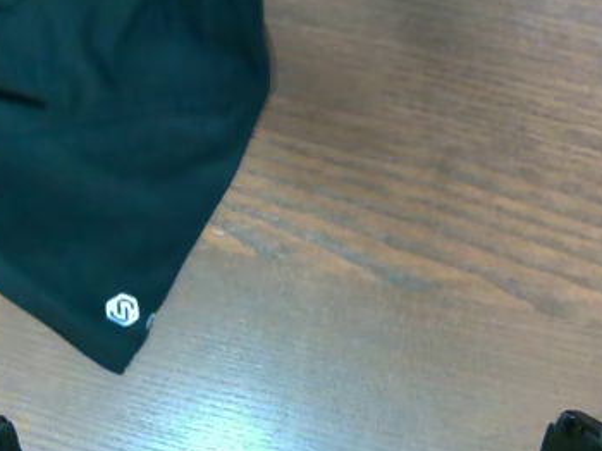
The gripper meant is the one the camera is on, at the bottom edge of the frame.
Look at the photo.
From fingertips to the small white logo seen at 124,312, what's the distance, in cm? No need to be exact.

23

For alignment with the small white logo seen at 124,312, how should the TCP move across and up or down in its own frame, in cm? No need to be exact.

left: 9 / down: 10

